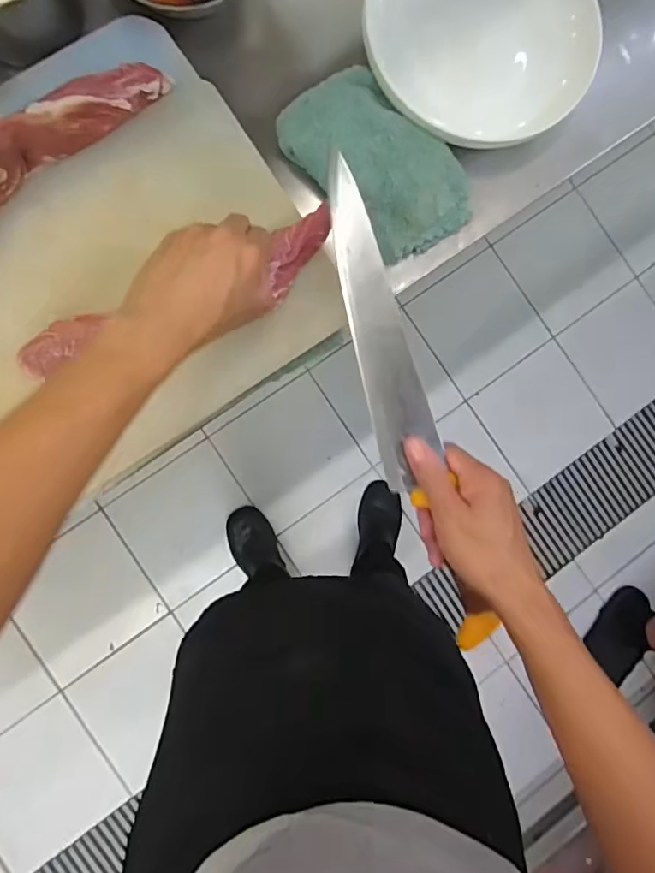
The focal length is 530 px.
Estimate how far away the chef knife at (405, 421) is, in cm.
42.6
